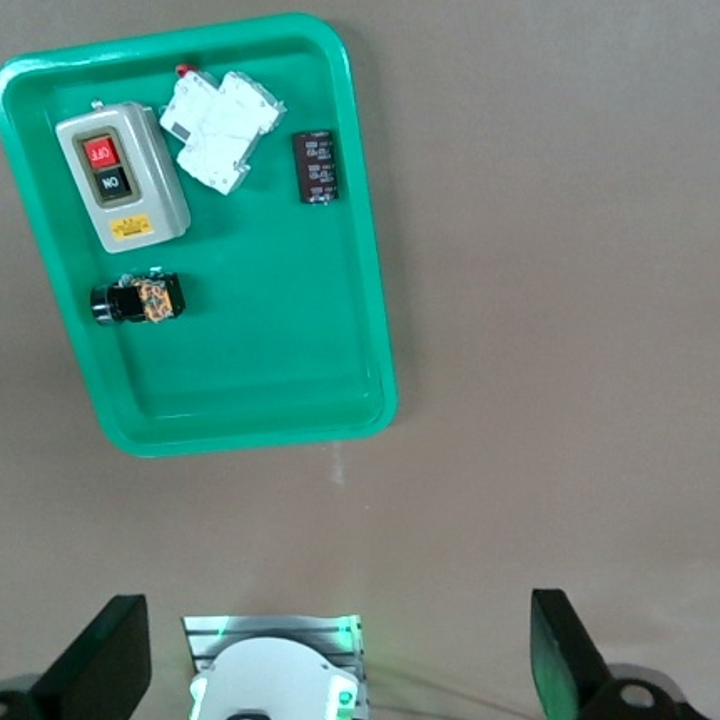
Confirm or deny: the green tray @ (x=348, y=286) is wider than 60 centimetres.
no
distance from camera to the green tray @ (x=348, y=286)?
~53.6 centimetres
